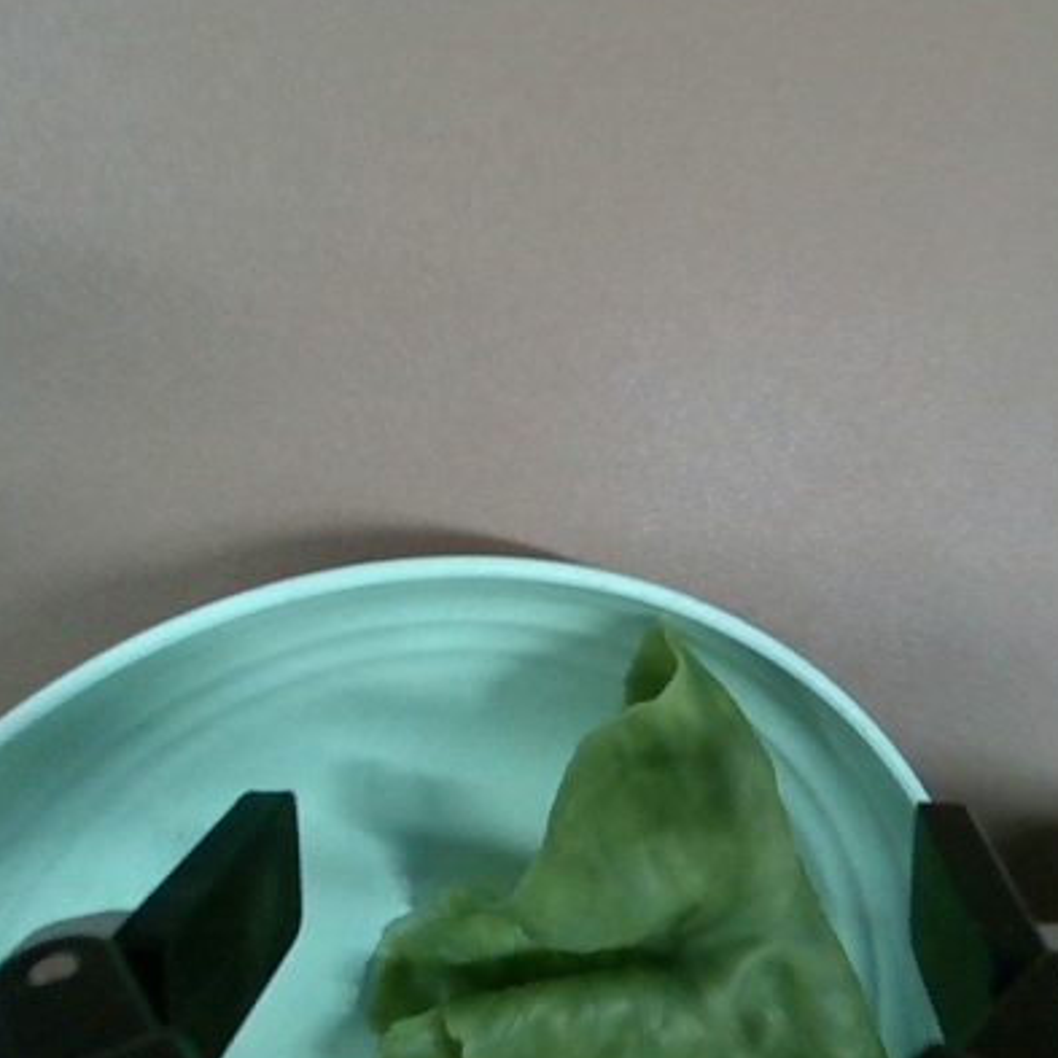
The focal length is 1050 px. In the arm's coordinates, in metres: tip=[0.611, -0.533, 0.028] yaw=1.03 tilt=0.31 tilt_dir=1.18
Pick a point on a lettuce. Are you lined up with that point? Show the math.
Lettuce: pixel (642, 878)
Where the gripper would land: (605, 846)
Offset right in the picture ~ 0.006 m
Offset up in the picture ~ -0.006 m
Picture right, in the arm's axes = (cos(yaw), sin(yaw)) = (cos(1.03), sin(1.03)) = (0.515, 0.857)
Picture up, in the arm's axes = (-sin(yaw), cos(yaw)) = (-0.857, 0.515)
Move = offset right * picture right + offset up * picture up = 0.006 * (0.515, 0.857) + (-0.006) * (-0.857, 0.515) = (0.008, 0.002) m
New position = tip + move = (0.611, -0.533) + (0.008, 0.002) = (0.619, -0.531) m
Length of the move = sqrt(0.008**2 + 0.002**2) = 0.008 m
Lined up (within 0.02 m)? 0.008 < 0.02, so yes
